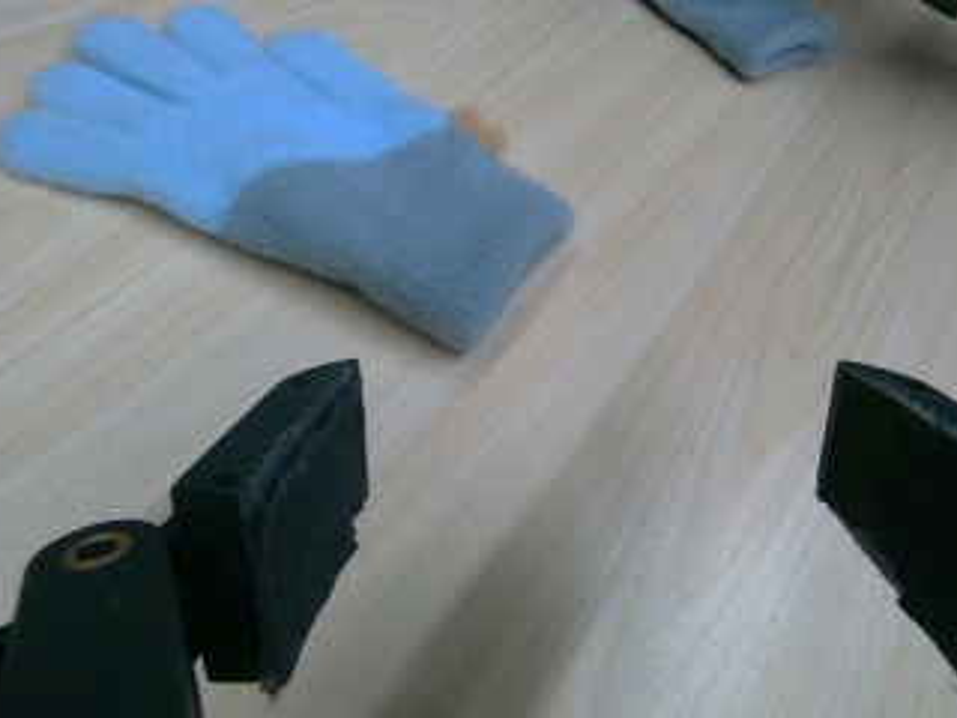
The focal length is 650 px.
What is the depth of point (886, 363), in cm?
19.6
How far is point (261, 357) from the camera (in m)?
0.144
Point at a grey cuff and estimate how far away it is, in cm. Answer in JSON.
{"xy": [420, 225], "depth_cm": 15.5}
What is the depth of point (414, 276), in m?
0.147
